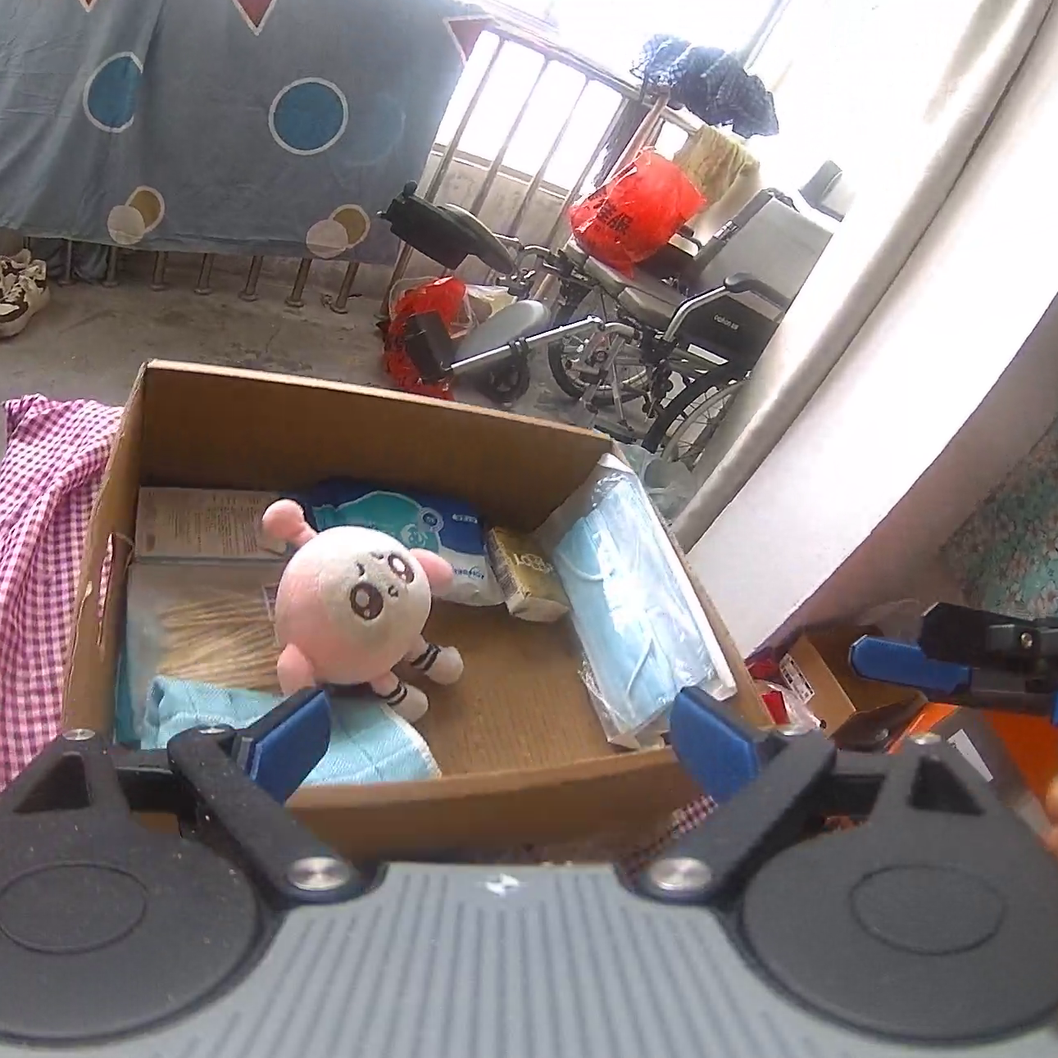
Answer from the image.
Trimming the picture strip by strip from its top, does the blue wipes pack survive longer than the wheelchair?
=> Yes.
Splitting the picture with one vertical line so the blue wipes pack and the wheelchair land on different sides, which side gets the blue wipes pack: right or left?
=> Left.
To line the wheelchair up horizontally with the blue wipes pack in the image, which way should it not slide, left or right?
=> Right.
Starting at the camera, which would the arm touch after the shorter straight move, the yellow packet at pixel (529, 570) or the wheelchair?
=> The yellow packet.
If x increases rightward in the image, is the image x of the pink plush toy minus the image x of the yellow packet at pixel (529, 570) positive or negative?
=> Negative.
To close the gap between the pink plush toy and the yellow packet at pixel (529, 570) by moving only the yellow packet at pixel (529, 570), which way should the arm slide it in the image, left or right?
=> Left.
